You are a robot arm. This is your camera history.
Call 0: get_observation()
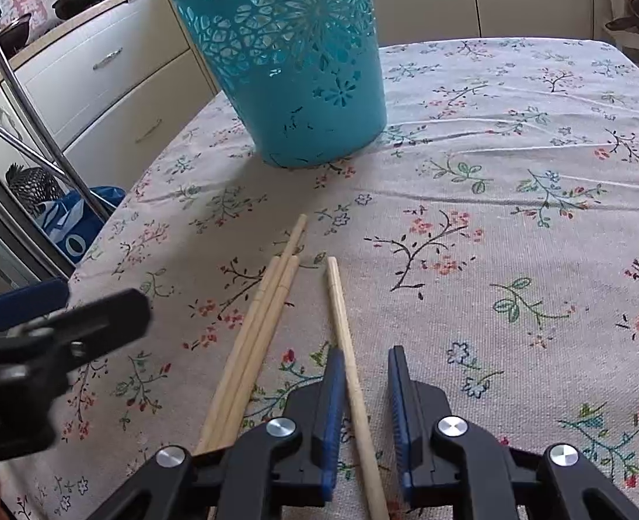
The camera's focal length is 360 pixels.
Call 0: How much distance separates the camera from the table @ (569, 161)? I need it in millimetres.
165 mm.
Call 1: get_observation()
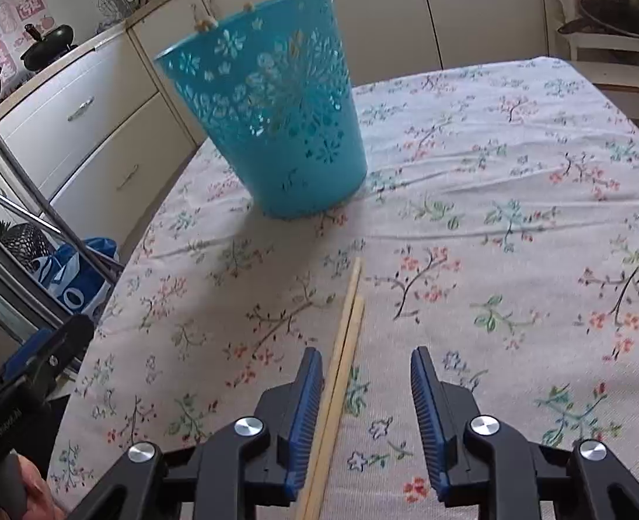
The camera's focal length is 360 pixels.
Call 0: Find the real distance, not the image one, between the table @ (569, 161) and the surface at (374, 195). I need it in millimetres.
118 mm.
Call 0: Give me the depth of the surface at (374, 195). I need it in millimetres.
197 mm.
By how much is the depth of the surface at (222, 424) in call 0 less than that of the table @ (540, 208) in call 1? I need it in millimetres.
69 mm.
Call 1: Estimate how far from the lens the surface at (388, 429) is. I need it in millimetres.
150 mm.
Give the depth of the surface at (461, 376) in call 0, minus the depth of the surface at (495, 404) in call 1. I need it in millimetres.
-21 mm.
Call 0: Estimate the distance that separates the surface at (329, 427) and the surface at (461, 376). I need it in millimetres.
59 mm.
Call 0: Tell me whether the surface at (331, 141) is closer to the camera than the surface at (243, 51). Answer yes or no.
No.
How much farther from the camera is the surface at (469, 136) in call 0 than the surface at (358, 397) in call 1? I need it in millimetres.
40 mm.
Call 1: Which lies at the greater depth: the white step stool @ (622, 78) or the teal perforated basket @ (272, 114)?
The white step stool.
